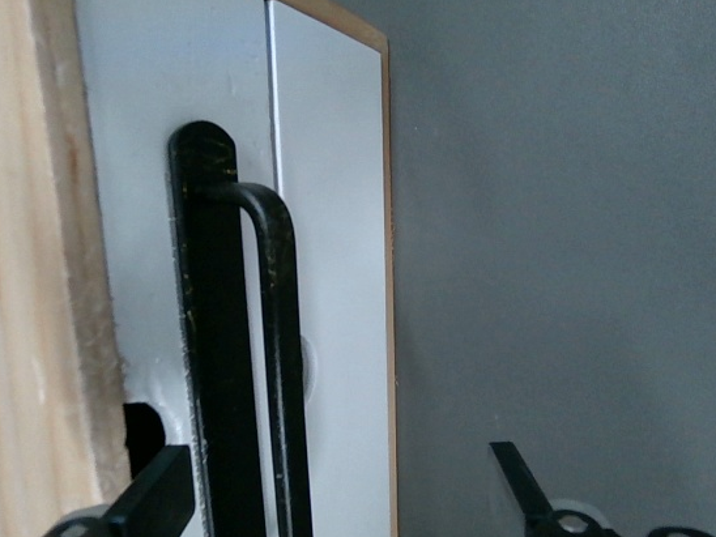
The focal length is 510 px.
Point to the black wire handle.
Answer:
(272, 359)

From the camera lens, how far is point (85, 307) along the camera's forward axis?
142 mm

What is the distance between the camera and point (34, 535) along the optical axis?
0.168 meters

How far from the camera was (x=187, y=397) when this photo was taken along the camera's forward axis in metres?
0.179

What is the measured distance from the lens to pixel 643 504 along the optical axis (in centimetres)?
27.4

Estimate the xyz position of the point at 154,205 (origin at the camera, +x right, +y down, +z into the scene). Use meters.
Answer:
(-0.064, -0.020, 0.162)

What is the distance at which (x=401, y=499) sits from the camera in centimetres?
34.7

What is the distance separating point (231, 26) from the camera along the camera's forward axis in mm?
187

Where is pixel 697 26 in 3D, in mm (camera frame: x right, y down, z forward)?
(159, -113, 235)

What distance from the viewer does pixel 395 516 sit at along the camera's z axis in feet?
1.143

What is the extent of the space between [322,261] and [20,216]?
5.09 inches

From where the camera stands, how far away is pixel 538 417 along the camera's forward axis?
29.5 centimetres

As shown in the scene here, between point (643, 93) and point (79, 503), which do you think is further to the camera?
point (643, 93)

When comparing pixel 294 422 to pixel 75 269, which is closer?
pixel 75 269

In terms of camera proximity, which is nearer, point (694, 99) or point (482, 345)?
point (694, 99)

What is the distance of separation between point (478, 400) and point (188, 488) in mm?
205

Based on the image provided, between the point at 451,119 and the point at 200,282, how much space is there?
18.5cm

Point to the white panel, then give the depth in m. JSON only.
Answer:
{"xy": [324, 227], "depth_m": 0.247}

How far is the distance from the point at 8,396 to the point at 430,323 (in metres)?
0.222
